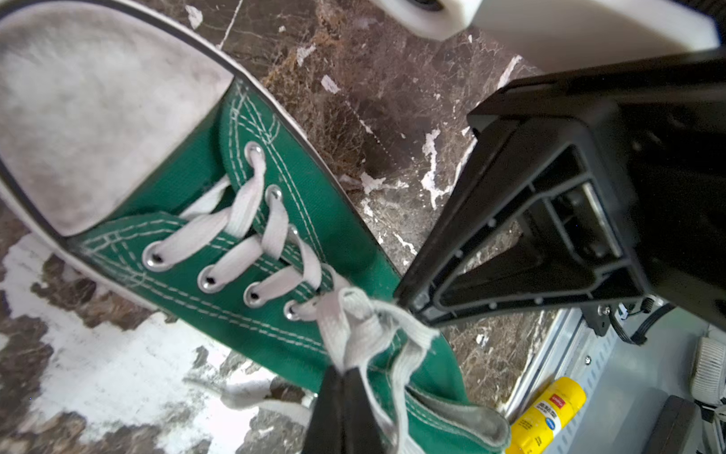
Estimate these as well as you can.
Operator: What distance separates point (234, 241) from the camera? I need it in metres.
Robot: 0.103 metres.
Operator: How far off is point (94, 388) from whoever took this picture? I need it in metres.
Robot: 0.117 metres.
Operator: From this vantage point, how far off is point (100, 406)? I need it in metres.
Robot: 0.119 metres.
Operator: How far off is point (456, 242) from whoever took this picture? I need it in metres.
Robot: 0.109 metres.
